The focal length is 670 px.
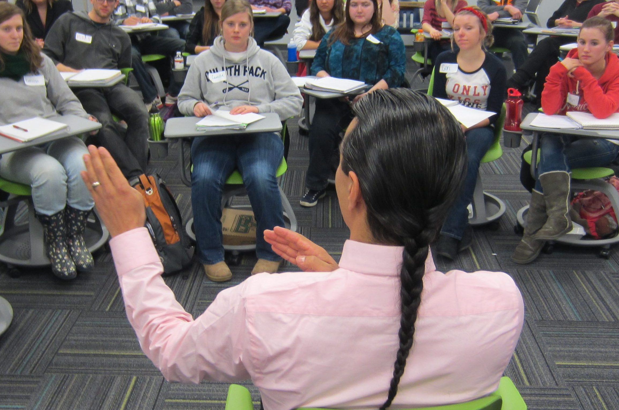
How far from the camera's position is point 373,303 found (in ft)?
3.12

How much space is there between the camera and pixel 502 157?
4.85 metres

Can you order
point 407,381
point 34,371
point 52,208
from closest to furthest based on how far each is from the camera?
point 407,381 < point 34,371 < point 52,208

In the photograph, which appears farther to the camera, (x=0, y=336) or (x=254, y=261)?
(x=254, y=261)

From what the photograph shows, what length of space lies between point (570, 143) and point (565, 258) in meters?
0.57

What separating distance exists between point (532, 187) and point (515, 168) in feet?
3.73

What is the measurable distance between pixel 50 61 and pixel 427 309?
2.87 m

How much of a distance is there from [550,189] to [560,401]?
47.2 inches

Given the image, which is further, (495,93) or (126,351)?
(495,93)

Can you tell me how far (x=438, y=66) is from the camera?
11.6 feet

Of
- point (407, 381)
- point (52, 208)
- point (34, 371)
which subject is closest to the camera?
point (407, 381)

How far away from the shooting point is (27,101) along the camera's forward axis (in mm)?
3168

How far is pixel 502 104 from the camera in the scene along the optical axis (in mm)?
3429

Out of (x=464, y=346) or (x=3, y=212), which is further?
(x=3, y=212)

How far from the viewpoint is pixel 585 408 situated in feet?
7.21

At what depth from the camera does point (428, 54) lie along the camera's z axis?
243 inches

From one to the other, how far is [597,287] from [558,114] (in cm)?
88

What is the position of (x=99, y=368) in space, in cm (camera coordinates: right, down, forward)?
(-76, 59, 242)

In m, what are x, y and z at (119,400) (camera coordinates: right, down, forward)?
(-0.64, 0.65, 2.24)

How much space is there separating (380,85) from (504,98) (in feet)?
2.34

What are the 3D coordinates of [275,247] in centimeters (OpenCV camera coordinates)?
(-7, 9, 133)

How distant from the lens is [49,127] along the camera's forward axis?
2941 mm

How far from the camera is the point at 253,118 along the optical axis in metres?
3.04
